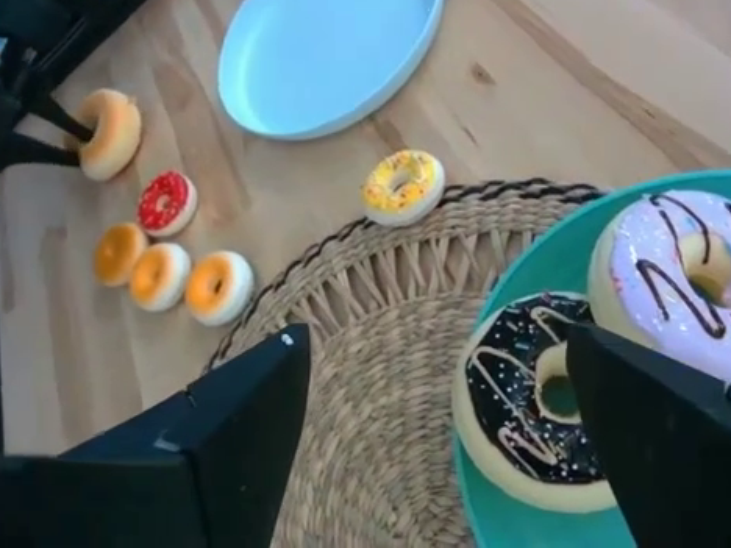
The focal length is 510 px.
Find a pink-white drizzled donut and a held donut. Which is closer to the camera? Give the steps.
Pink-white drizzled donut: pixel (709, 291), depth ≈ 17.7 cm
Held donut: pixel (108, 133), depth ≈ 42.3 cm
Comparison: 17.7 < 42.3
Closer: pink-white drizzled donut
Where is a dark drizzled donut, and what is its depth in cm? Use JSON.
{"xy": [533, 403], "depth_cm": 18.6}
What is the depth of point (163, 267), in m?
0.347
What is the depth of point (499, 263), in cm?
25.7
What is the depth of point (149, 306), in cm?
34.5
